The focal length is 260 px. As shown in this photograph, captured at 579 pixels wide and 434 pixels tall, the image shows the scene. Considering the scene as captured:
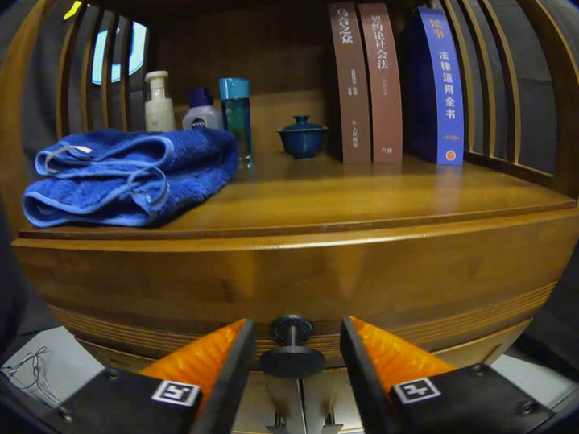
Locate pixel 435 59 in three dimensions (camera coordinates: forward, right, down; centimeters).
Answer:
(23.1, 17.8, -22.5)

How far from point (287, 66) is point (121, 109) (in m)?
0.298

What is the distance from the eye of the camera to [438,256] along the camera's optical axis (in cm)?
12.7

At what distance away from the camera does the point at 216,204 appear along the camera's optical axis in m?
0.191

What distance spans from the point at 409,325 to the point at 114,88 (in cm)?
48.9

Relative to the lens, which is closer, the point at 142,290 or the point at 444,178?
the point at 142,290

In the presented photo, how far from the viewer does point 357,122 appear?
0.968 ft

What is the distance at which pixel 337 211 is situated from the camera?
0.526ft

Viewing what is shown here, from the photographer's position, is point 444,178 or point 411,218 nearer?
point 411,218

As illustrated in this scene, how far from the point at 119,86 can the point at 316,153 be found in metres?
0.346

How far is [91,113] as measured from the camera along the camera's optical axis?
0.251 metres

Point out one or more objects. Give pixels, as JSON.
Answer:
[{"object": "drawer knob", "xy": [291, 346]}]

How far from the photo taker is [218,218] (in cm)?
16.2

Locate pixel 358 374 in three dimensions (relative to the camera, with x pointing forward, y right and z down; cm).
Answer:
(8.6, 2.8, 7.4)

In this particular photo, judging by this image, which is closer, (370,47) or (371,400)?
(371,400)

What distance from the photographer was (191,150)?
185 millimetres

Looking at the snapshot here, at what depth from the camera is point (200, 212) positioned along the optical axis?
174 mm

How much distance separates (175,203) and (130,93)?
360 mm
